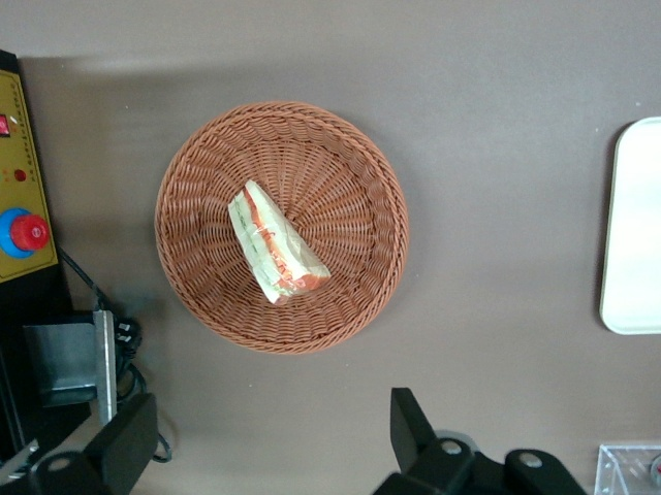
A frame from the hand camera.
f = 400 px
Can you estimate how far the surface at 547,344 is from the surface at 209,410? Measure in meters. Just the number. 0.478
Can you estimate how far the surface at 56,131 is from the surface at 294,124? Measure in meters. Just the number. 0.309
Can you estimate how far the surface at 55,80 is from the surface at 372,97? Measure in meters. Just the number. 0.386
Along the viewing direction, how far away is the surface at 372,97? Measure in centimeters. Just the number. 47.0
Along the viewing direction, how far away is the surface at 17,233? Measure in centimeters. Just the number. 45.0
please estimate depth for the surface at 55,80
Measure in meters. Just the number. 0.486
